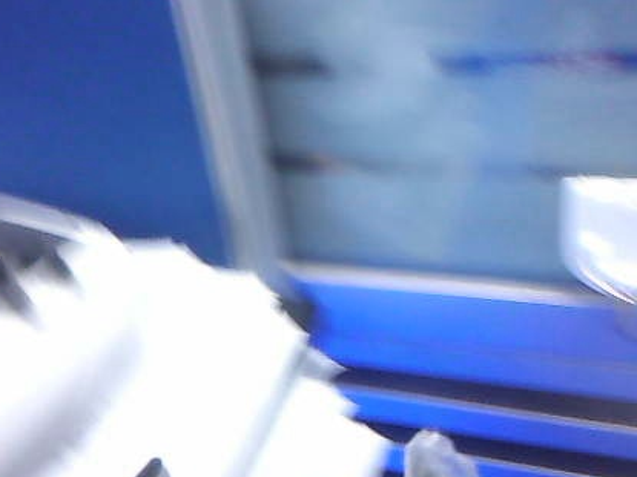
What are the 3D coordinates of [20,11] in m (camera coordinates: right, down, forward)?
(-0.160, -0.122, 0.378)

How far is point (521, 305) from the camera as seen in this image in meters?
0.393

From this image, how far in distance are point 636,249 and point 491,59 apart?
0.403ft

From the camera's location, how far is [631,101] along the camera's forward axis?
323 mm

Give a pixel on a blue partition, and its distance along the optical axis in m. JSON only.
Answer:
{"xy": [8, 11], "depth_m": 0.380}

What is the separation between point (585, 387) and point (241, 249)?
215 mm

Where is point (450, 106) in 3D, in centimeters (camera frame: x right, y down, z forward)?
(6.8, -6.8, 35.5)

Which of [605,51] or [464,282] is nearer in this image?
[605,51]

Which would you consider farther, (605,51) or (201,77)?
(201,77)

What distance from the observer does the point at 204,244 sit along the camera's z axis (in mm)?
418

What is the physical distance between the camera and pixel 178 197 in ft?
1.331

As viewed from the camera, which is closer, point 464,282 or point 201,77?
point 201,77

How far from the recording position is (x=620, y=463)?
41.5cm

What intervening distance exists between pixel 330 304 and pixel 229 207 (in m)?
0.092

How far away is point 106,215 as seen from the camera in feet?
1.413

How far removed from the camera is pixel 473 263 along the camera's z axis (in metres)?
0.404

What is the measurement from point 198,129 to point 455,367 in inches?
8.21

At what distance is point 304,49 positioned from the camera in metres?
0.364
